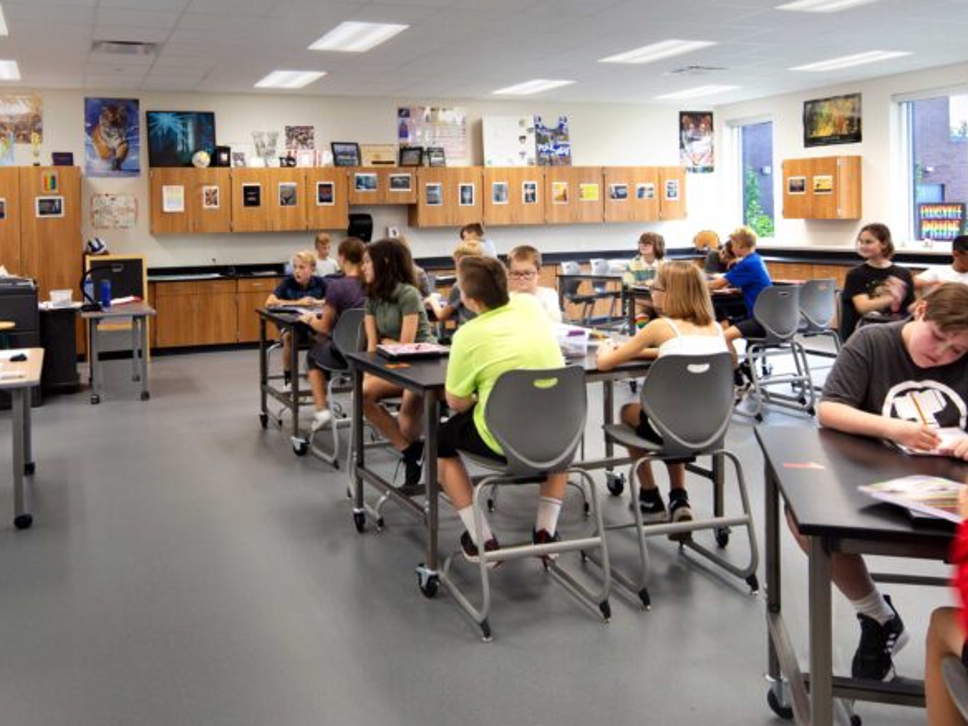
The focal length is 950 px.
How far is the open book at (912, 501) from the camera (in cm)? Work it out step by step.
Opposite edges: (860, 487), (959, 502)
Real size ≈ 21.1 cm
Size in the image = √((959 - 860)² + (502 - 487)²) = 100 px
Distance = focal length · real size / size in the image = 950 · 21.1 / 100 = 200.4 cm
